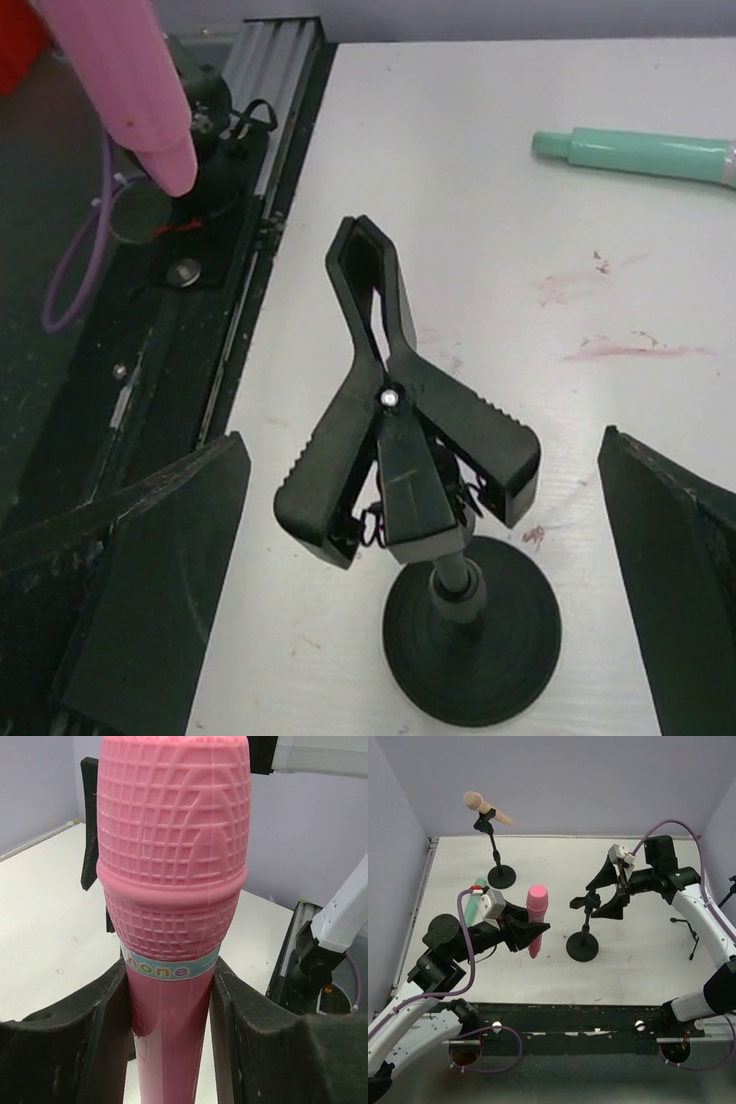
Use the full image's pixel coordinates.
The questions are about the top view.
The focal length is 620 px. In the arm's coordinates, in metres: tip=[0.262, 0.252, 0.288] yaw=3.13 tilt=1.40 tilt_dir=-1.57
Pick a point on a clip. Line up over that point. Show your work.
Clip: pixel (399, 436)
Going straight down, the gripper lands at: (423, 450)
Offset right in the picture ≈ -0.002 m
Offset up in the picture ≈ -0.008 m, ignoring height (the point only appears above the landing spot because of the viewpoint)
Picture right, in the arm's axes = (cos(yaw), sin(yaw)) = (cos(3.13), sin(3.13)) = (-1.000, 0.012)
Picture up, in the arm's axes = (-sin(yaw), cos(yaw)) = (-0.012, -1.000)
Move = offset right × picture right + offset up × picture up = -0.002 × (-1.000, 0.012) + (-0.008) × (-0.012, -1.000) = (0.002, 0.008) m
New position = tip + move = (0.262, 0.252) + (0.002, 0.008) = (0.264, 0.260) m
Length of the move = √(0.002² + 0.008²) = 0.008 m
Lined up to begin with (within 0.02 m)? 0.008 < 0.02, so yes
